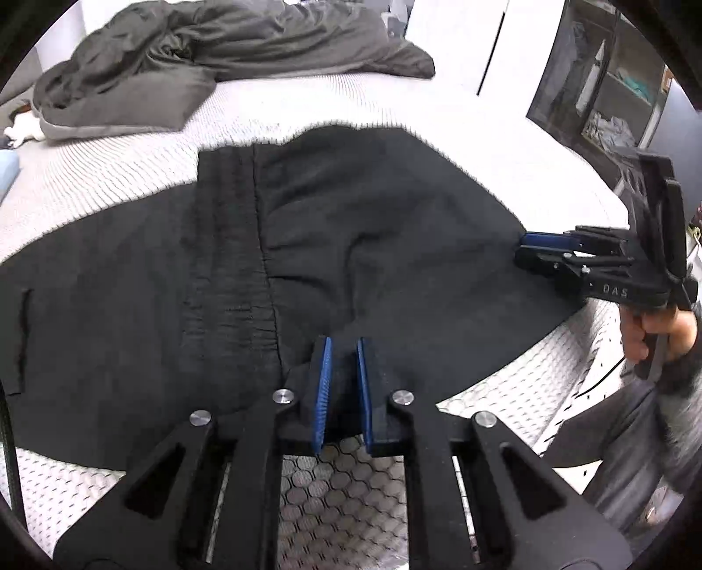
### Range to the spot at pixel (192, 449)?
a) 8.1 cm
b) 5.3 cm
b) 5.3 cm

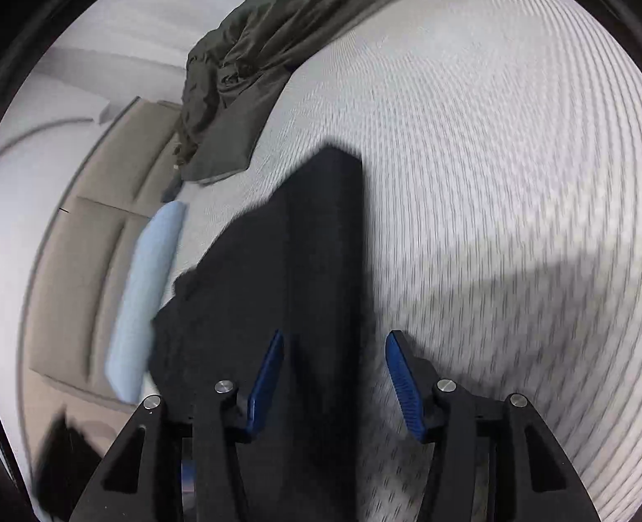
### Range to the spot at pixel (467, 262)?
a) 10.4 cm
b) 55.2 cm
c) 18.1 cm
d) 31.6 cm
a) 10.4 cm

